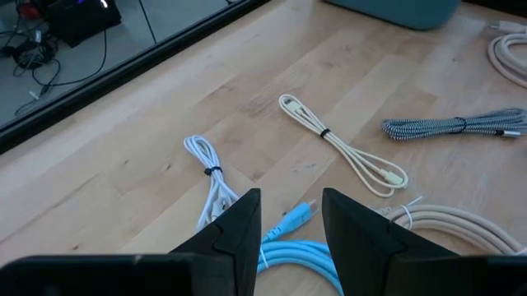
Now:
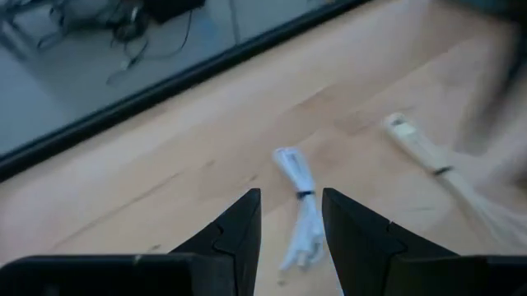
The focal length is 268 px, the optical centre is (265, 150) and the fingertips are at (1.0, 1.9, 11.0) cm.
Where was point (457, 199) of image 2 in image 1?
[337, 153]
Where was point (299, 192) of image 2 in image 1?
[206, 170]
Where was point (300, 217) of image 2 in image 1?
[211, 189]
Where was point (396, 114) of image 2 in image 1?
[284, 95]
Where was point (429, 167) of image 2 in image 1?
[314, 132]
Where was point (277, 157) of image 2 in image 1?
[186, 145]
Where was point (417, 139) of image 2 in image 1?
[303, 111]
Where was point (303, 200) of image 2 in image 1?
[211, 175]
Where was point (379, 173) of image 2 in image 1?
[276, 144]
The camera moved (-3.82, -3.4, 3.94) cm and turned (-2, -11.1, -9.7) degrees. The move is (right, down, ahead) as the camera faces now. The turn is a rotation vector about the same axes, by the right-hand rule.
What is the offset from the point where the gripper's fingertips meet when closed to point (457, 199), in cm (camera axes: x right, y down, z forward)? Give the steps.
Same point in image 1: (337, 153)
Lens distortion: small
Corrected for the turn = (337, 153) rotated by (2, 11.1, 9.7) degrees = (395, 161)
Shift in x = 395 - 457 = -62 px
Pixels from centre = 395 - 265 = 130 px
Depth = (focal length * move right - pixels from centre * move ahead) / shift = (268 * (-3.82) - 130 * 3.94) / (-62) = (-1023.76 - 512.2) / (-62) = -1535.96 / (-62) = 24.8 cm
Right of the camera ~ 18.0 cm
Down from the camera ~ 4.6 cm
Offset = (right, down, depth) - fingertips = (18.0, 4.6, 24.8) - (1.0, 1.9, 11.0) = (17.0, 2.7, 13.8) cm
Between the fingers? no
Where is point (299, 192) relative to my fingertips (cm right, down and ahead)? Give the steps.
Same point in image 1: (206, 170)
Lens distortion: small
Corrected for the turn = (206, 170) rotated by (2, 11.1, 9.7) degrees = (257, 155)
Shift in x = 257 - 299 = -42 px
Pixels from centre = 257 - 265 = -8 px
Depth = (focal length * move right - pixels from centre * move ahead) / shift = (268 * (-3.82) - (-8) * 3.94) / (-42) = (-1023.76 - (-31.52)) / (-42) = -992.24 / (-42) = 23.6 cm
Right of the camera = (x - centre x) * depth / focal length = (299 - 265) * 23.6 / 268 = 3.0 cm
Down from the camera = (y - centre y) * depth / focal length = (192 - 150) * 23.6 / 268 = 3.7 cm
Offset = (right, down, depth) - fingertips = (3.0, 3.7, 23.6) - (1.0, 1.9, 11.0) = (2.0, 1.8, 12.6) cm
Between the fingers? no
